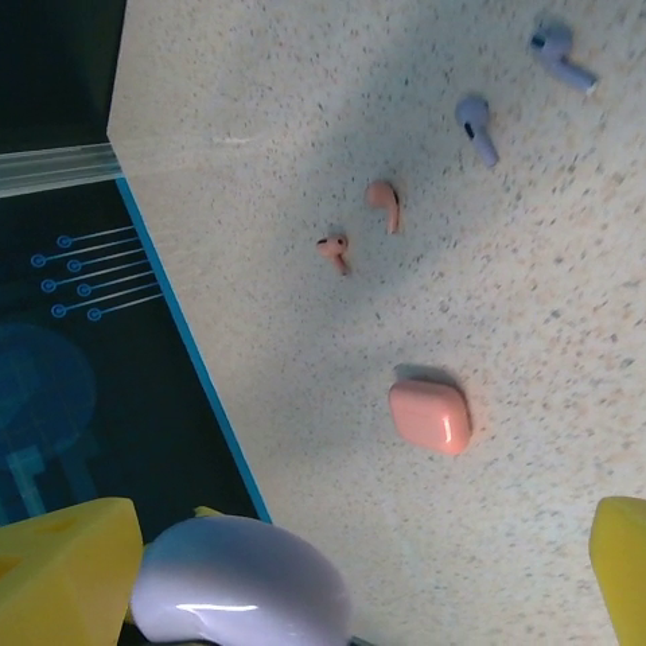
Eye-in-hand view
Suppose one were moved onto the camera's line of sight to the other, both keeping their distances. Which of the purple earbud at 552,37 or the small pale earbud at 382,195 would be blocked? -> the small pale earbud
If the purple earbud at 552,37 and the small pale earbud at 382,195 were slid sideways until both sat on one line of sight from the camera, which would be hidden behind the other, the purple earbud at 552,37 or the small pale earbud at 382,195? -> the small pale earbud
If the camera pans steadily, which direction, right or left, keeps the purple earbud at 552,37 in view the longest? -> right
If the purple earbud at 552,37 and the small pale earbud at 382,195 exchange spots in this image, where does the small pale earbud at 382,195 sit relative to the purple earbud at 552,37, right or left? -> right
